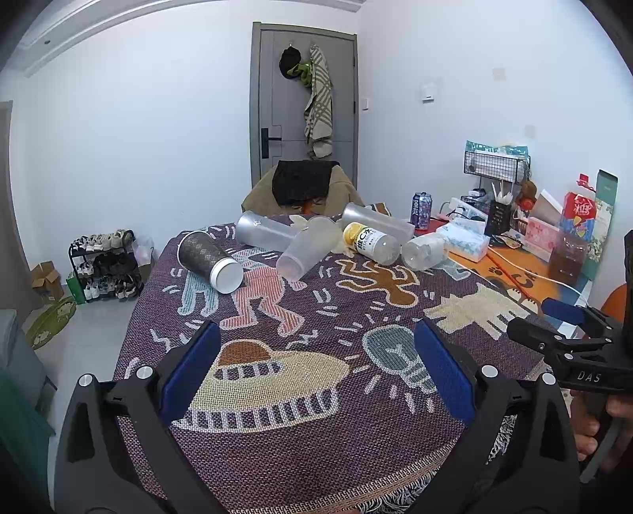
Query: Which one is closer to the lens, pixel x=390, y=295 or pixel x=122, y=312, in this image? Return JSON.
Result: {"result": "pixel x=390, y=295"}
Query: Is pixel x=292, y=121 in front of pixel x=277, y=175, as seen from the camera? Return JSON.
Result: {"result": false}
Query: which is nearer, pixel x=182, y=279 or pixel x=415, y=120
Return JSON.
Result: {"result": "pixel x=182, y=279"}
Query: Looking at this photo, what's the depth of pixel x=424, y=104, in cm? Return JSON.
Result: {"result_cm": 112.6}
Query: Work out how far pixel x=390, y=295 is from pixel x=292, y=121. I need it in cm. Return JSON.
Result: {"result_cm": 171.0}
